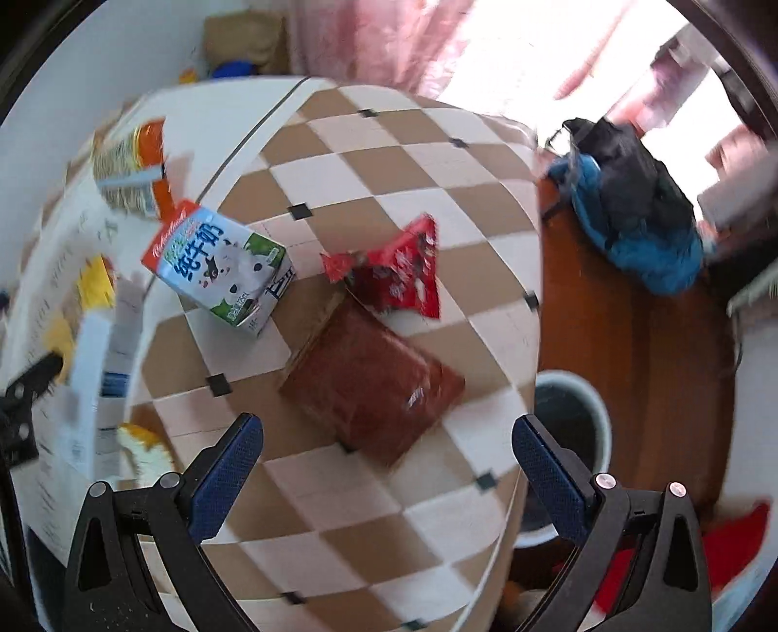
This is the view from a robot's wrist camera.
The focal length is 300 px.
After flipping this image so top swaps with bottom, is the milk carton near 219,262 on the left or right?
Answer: left
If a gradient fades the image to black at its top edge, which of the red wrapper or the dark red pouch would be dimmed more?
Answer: the red wrapper
